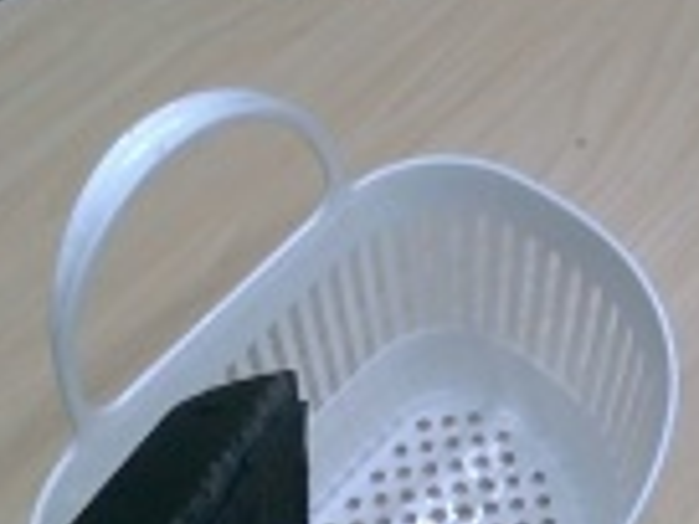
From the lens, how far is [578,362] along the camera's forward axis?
32.6 cm

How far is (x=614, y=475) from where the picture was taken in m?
0.328

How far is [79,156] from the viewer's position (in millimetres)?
465

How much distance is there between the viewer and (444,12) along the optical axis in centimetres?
50.6

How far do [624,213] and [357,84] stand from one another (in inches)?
5.02

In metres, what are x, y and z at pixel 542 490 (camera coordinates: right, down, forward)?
(0.062, 0.073, 0.348)

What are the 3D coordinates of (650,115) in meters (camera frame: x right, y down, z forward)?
(0.125, -0.061, 0.456)

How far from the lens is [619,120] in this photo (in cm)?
45.6

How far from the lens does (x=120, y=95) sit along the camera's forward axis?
0.487m

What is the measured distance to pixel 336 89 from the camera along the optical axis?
47.9 cm

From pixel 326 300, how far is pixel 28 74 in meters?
0.237

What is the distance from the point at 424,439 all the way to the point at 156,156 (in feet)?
0.527

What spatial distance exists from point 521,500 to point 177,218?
176 mm

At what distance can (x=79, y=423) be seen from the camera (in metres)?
0.256

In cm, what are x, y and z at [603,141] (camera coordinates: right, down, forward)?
(10.4, -4.9, 44.9)

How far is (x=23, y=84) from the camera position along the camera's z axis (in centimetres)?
49.4
